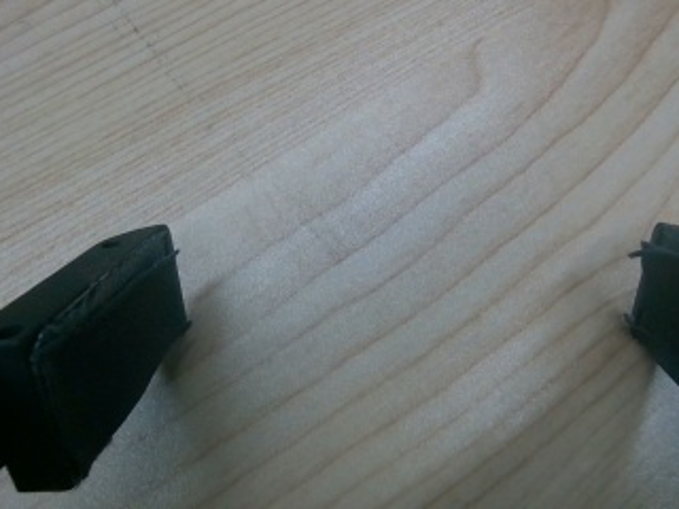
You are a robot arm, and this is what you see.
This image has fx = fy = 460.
As far as I can tell, point column 321, row 126 is 0.11 metres from the camera.
The direct distance between point column 321, row 126 and point column 242, row 336 works out to 0.05 metres.
Along the camera's viewing axis, point column 633, row 416 is 0.08 metres out.
